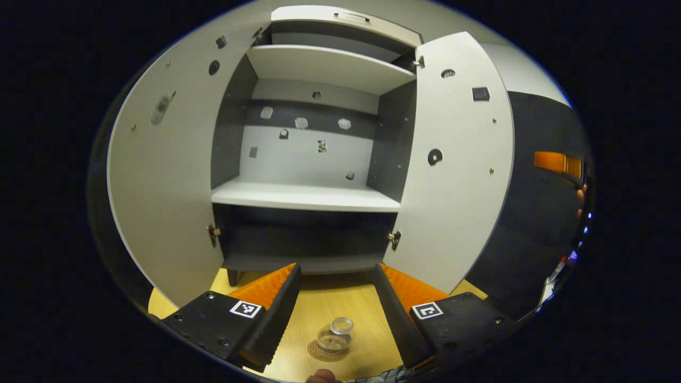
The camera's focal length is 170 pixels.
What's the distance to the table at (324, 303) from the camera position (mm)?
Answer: roughly 361 millimetres
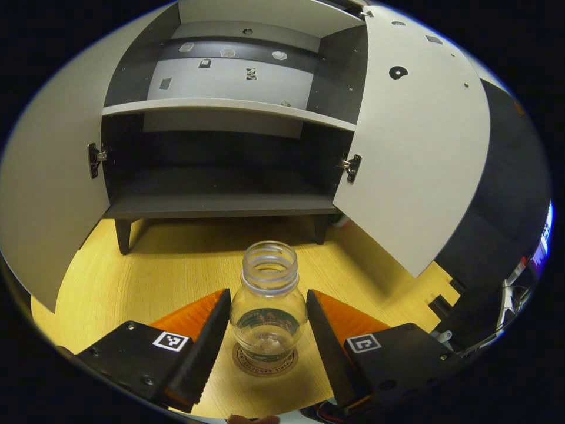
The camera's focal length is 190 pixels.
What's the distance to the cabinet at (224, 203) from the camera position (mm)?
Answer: roughly 293 millimetres
